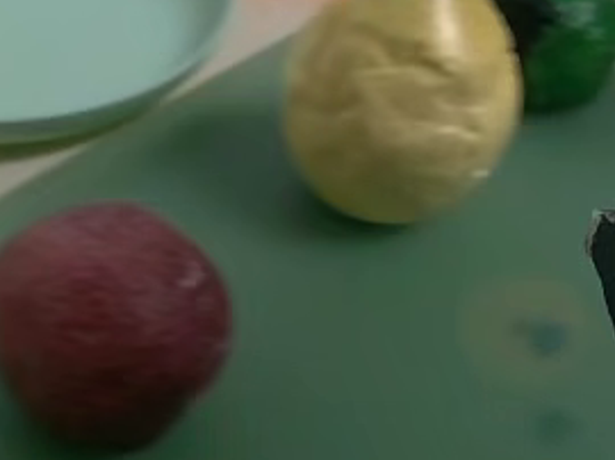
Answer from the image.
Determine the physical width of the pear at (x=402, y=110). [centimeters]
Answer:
7.4
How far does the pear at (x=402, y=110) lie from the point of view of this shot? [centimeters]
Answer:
24.6
